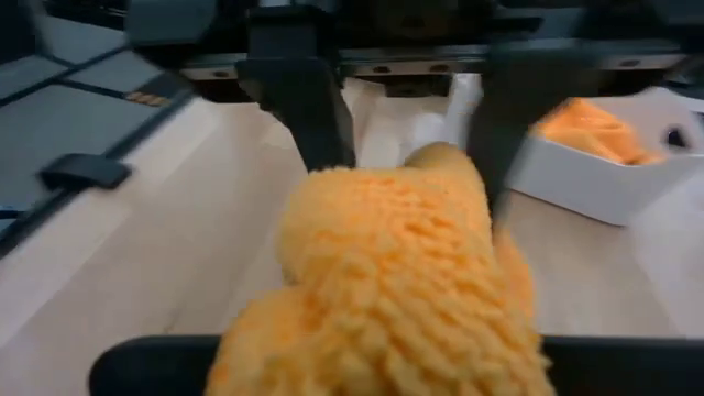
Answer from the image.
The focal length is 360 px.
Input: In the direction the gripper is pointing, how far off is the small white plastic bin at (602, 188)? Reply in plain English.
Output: Only counting the approach direction, the small white plastic bin at (602, 188) is forward of the fingertip plane by 7.3 in.
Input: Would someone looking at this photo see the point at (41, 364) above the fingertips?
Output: No.
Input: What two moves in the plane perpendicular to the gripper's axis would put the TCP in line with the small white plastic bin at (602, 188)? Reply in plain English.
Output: The in-plane displacement from the gripper axis to the small white plastic bin at (602, 188) amounts to 7.7 in to the right and 1.6 in down.
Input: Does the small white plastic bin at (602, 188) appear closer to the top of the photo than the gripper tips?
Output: Yes.
